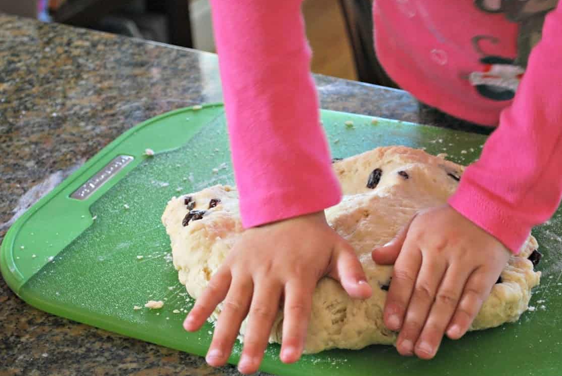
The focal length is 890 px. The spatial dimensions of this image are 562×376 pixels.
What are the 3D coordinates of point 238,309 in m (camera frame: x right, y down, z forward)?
(-0.04, 0.10, 0.76)

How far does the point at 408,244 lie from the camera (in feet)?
2.63

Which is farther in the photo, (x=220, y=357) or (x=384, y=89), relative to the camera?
(x=384, y=89)

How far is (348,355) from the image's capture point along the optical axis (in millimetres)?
779

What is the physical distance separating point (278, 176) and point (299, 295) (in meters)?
0.13

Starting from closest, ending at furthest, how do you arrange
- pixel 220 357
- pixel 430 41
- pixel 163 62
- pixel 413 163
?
pixel 220 357
pixel 413 163
pixel 430 41
pixel 163 62

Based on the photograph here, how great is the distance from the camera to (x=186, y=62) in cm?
135

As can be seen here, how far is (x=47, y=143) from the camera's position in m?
1.17

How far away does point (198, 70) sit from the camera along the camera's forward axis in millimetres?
1324

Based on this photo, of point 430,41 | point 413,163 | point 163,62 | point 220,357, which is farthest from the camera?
point 163,62

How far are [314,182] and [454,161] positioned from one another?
0.29m

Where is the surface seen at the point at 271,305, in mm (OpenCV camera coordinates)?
(-8, 101, 758)

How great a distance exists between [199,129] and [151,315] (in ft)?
1.22

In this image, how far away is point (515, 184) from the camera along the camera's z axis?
801 mm

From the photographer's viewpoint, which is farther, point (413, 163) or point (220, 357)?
point (413, 163)

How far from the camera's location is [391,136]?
1118 millimetres

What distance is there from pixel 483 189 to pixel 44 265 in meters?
0.45

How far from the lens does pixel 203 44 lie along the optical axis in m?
3.26

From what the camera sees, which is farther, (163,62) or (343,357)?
(163,62)

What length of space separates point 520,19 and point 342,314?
47cm

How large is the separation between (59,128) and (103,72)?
6.4 inches

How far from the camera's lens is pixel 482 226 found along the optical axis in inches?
31.3

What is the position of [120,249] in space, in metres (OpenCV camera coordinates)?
(-0.17, 0.06, 0.94)
